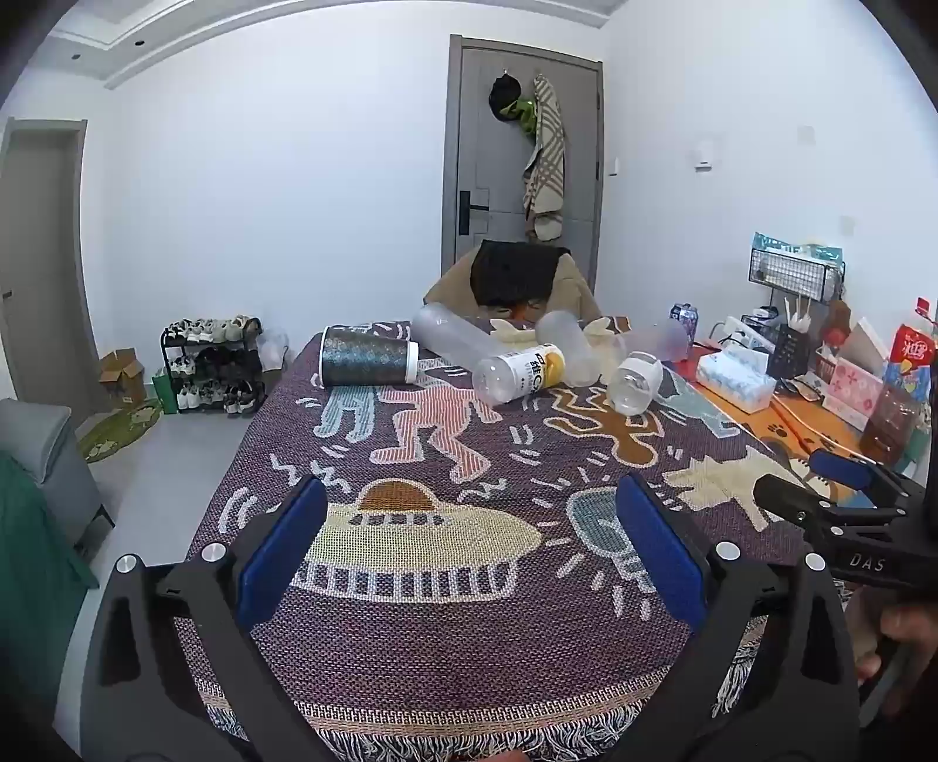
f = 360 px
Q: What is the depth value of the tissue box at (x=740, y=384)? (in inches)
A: Around 18.7in.
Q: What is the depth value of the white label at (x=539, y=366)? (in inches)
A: Around 18.8in.
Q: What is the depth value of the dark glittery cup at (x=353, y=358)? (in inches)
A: Around 18.6in.
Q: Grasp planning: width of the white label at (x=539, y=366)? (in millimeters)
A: Around 56mm.
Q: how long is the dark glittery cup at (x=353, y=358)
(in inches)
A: Around 5.3in.
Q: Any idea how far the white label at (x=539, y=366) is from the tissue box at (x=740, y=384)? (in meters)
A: Around 0.359m.
